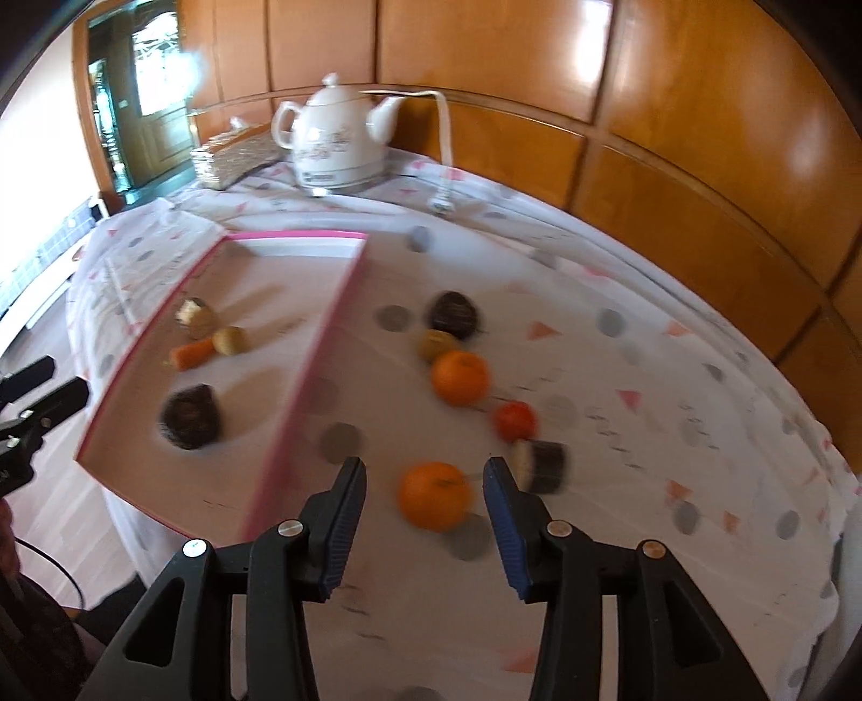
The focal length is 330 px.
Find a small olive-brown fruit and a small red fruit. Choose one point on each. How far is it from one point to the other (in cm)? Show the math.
Small olive-brown fruit: at (438, 343), depth ~ 24.7 cm
Small red fruit: at (515, 419), depth ~ 21.6 cm
Offset across the image ~ 7.4 cm
Depth offset = 24.7 - 21.6 = 3.1 cm
Straight-line distance = sqrt(offset across the image**2 + depth offset**2) = sqrt(7.4**2 + 3.1**2) = 8.0 cm
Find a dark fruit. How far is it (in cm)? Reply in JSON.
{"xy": [454, 314], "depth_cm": 26.4}
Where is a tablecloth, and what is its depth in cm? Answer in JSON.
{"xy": [646, 377], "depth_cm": 27.1}
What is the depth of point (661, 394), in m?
0.26
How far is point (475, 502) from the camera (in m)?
0.20
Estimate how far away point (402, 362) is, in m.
0.26
